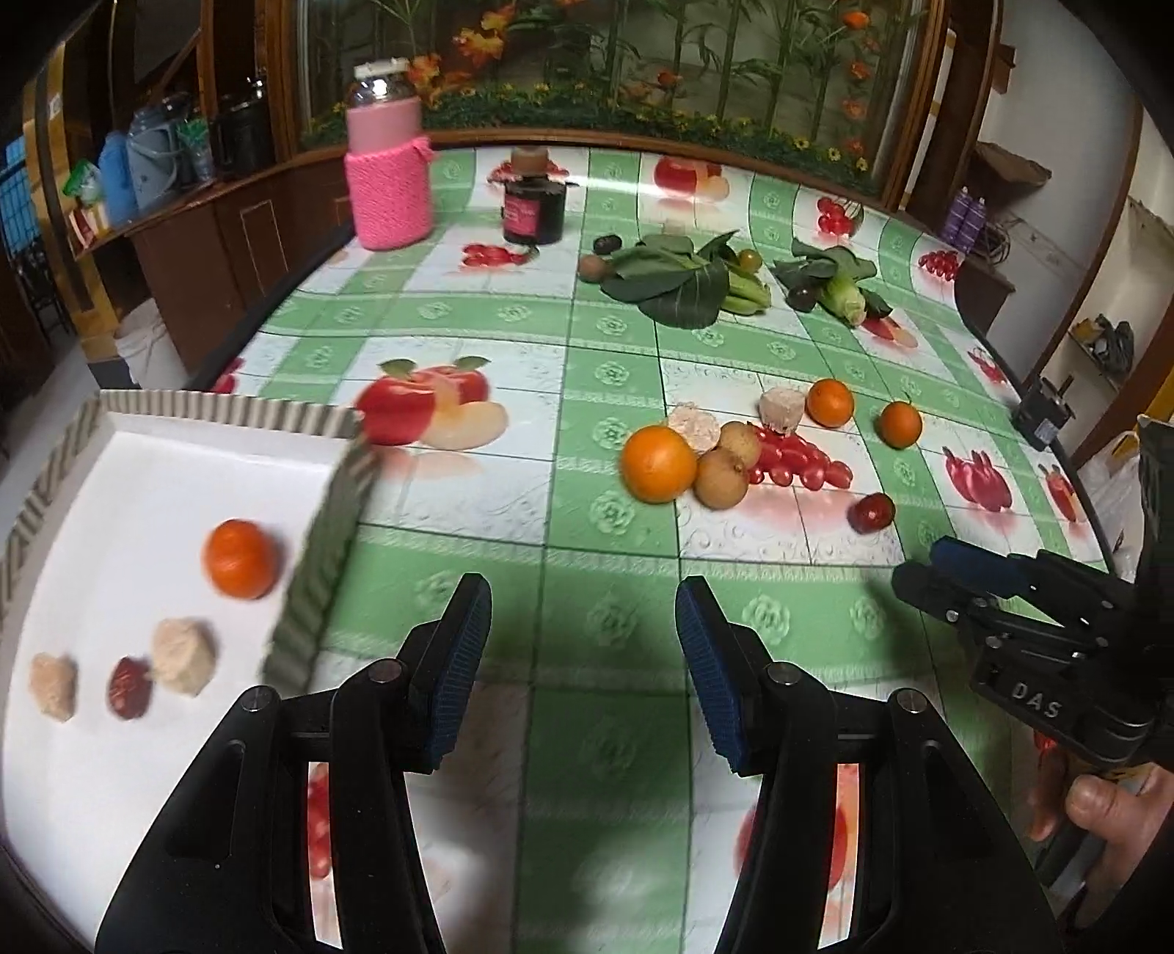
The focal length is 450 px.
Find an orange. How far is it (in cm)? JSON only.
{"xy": [658, 465], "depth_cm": 19.0}
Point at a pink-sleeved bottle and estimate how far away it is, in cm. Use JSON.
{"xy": [389, 153], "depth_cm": 28.2}
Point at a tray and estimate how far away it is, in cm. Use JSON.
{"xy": [193, 461], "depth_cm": 18.0}
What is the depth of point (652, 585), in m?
0.183
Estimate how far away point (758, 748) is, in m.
0.064
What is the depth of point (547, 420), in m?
0.235
